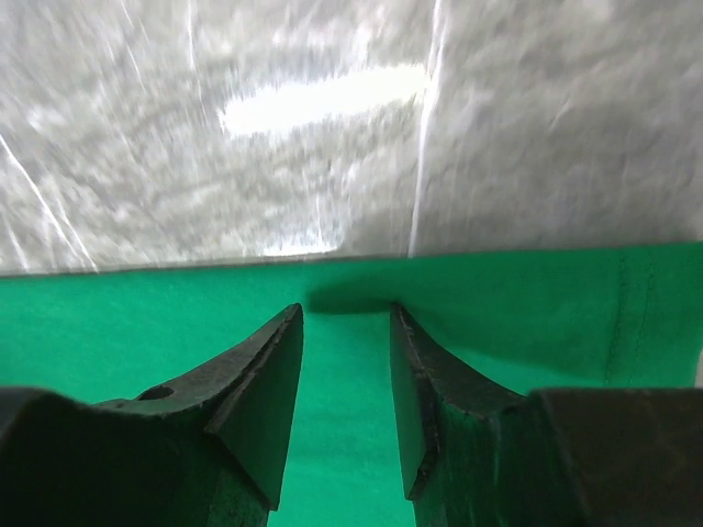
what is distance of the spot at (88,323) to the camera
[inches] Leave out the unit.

8.5

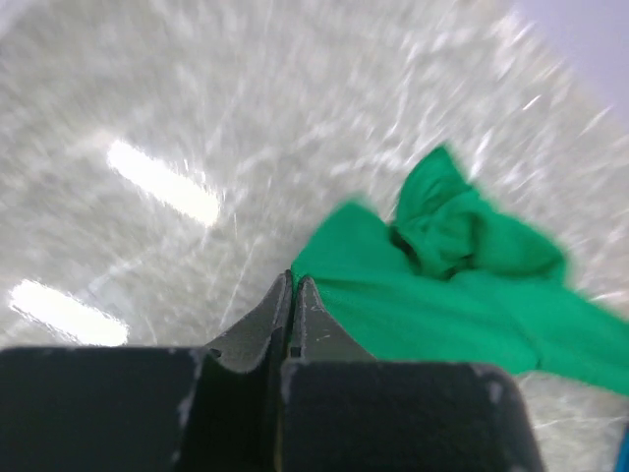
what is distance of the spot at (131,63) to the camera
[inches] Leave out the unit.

13.8

